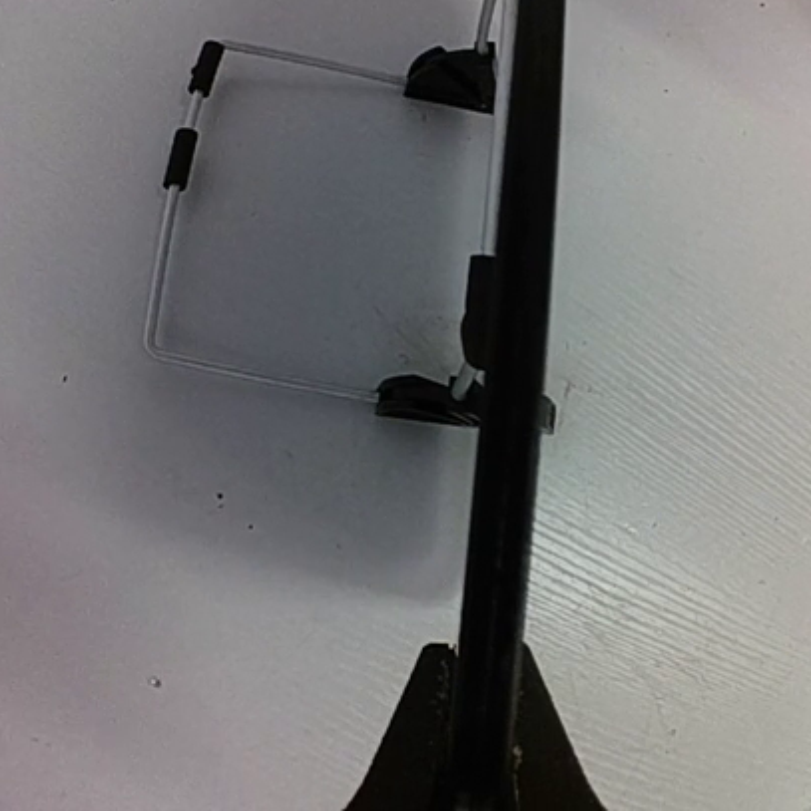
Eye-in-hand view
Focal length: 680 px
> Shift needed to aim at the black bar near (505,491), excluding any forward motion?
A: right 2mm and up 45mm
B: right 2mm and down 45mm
A
